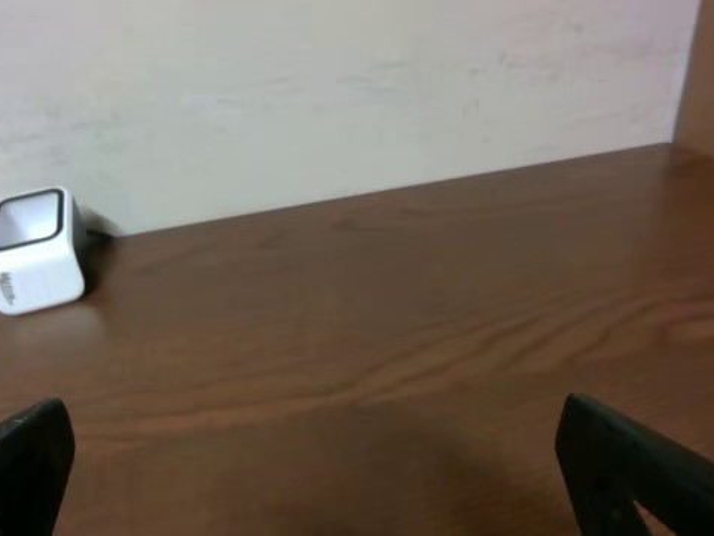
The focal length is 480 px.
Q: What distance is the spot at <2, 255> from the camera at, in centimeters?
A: 41.7
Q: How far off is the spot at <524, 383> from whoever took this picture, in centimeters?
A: 32.7
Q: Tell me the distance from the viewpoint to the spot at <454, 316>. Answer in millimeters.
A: 392
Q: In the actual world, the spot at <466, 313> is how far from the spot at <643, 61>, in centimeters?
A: 43.4
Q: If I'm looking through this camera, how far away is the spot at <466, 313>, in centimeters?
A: 39.5
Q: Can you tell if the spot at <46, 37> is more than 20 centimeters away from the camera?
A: Yes
